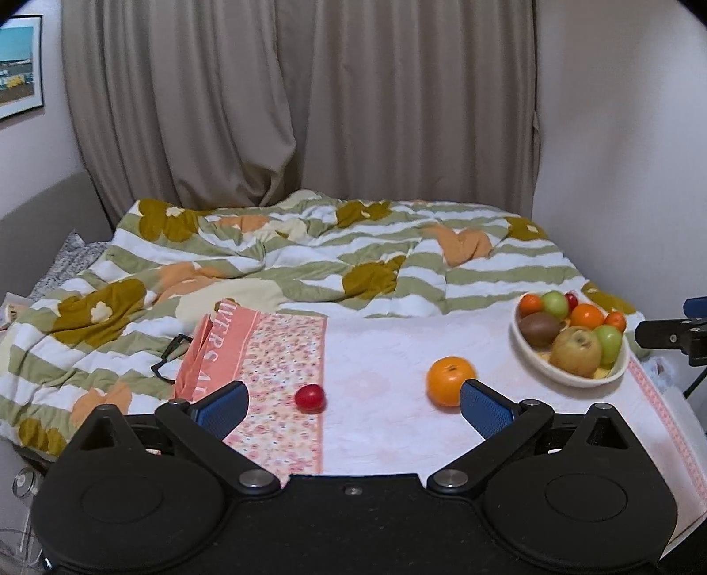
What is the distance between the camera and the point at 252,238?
1.041 meters

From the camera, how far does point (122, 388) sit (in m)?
0.594

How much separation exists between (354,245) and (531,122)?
1.014 metres

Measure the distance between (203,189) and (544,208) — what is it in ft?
5.005

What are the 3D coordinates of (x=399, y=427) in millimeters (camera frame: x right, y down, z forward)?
(49, 129, 340)

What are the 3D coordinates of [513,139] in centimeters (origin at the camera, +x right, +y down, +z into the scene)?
(75.5, -79.9, 128.1)

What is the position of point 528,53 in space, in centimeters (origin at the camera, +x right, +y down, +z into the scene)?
(76.9, -112.2, 96.7)

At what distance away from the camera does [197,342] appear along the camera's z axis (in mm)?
419

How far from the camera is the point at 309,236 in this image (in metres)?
1.126

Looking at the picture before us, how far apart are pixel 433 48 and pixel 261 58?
0.710 meters

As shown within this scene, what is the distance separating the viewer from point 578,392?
351 mm

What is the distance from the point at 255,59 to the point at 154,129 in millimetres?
550

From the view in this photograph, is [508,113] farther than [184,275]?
Yes

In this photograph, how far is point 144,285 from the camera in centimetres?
84.4

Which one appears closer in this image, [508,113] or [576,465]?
[576,465]

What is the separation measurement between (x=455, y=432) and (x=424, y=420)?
0.038m

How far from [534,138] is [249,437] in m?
1.549

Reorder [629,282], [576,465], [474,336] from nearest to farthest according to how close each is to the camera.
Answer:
1. [576,465]
2. [474,336]
3. [629,282]

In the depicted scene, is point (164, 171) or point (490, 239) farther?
point (164, 171)

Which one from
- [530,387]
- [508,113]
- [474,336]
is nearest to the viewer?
[530,387]

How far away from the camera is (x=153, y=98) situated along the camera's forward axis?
1.029 meters

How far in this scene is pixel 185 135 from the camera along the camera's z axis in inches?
44.27

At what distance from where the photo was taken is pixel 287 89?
1139 mm
